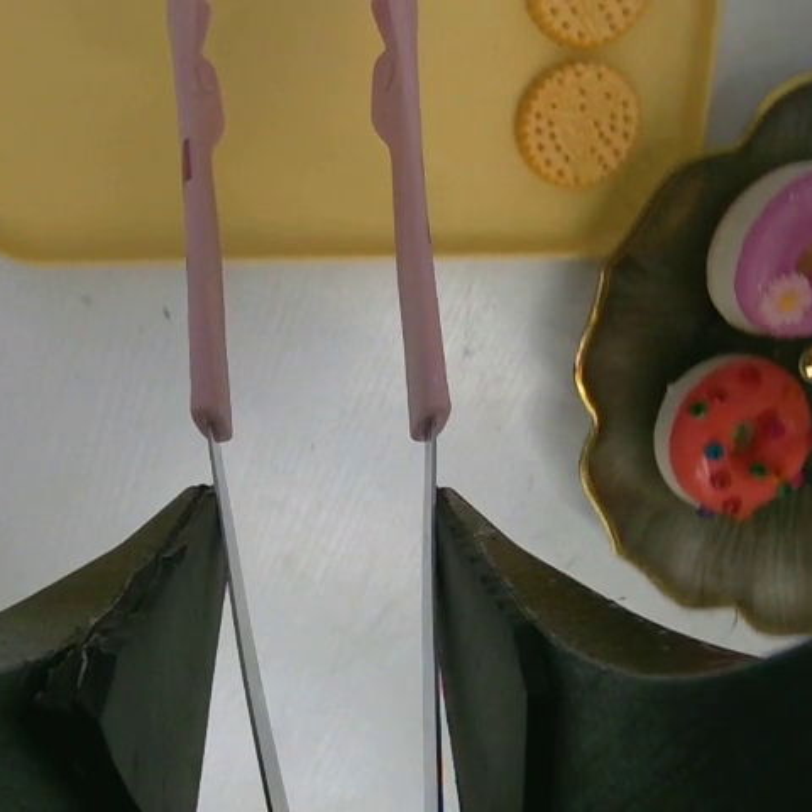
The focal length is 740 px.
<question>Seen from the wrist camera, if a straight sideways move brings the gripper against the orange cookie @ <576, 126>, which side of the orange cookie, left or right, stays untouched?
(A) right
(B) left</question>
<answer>(A)</answer>
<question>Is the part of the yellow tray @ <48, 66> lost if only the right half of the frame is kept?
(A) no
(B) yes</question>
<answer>(B)</answer>
